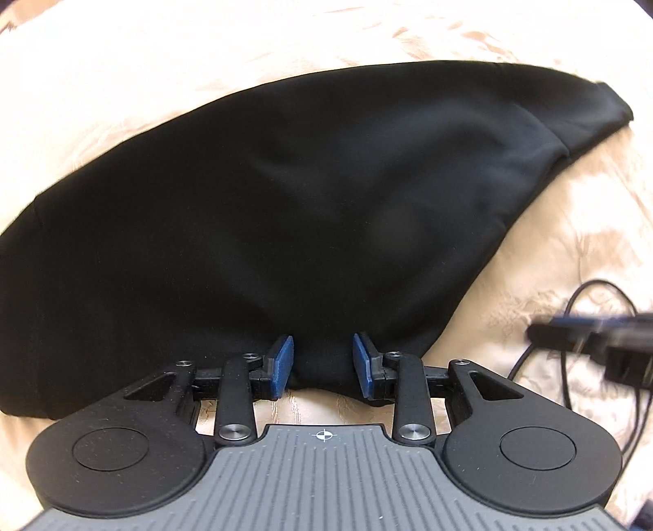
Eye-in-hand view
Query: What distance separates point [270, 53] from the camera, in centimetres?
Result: Estimated at 20.4cm.
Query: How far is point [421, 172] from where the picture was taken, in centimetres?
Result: 16.2cm or so.
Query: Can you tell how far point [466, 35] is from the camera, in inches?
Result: 9.8in or so.
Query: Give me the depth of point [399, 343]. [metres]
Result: I'd say 0.141m.
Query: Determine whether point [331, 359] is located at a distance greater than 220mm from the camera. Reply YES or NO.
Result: NO
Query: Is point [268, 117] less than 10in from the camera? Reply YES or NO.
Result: YES
